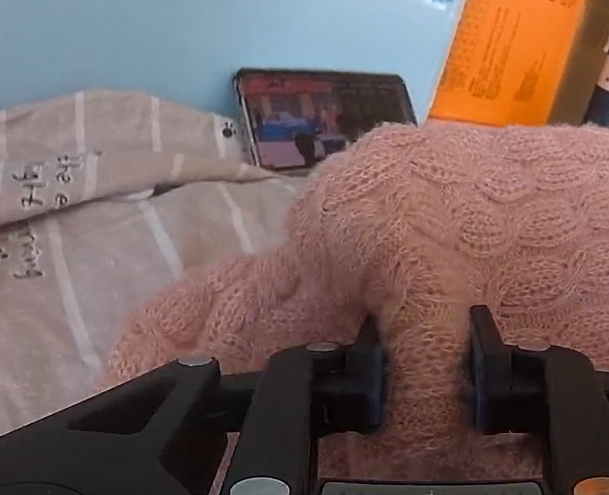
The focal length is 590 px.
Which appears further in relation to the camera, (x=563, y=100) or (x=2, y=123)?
(x=563, y=100)

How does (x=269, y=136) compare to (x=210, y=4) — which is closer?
(x=210, y=4)

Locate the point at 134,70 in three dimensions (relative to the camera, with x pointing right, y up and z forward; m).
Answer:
(-0.103, 0.099, 0.324)

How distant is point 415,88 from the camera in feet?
1.586

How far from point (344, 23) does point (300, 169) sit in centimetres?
11.5

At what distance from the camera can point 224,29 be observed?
0.346m

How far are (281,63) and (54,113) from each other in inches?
6.39

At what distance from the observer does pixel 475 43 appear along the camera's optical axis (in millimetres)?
548

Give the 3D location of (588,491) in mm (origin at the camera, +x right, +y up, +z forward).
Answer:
(32, -30, 59)

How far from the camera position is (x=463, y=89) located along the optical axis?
22.59 inches

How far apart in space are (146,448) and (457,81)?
1.828 ft

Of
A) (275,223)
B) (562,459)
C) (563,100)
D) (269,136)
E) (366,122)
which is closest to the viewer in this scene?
(562,459)

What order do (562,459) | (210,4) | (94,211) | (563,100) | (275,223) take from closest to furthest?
1. (562,459)
2. (94,211)
3. (275,223)
4. (210,4)
5. (563,100)

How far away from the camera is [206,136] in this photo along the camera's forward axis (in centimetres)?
35.3

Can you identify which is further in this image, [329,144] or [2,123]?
[329,144]

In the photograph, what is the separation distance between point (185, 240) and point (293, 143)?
0.145 meters

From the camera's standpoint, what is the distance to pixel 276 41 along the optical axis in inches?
14.73

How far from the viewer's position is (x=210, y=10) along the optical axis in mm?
333

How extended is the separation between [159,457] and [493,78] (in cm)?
58.5

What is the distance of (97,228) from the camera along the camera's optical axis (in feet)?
0.827

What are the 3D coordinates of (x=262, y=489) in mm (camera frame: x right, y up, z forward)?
(-6, -30, 68)

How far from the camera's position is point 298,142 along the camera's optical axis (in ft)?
1.253
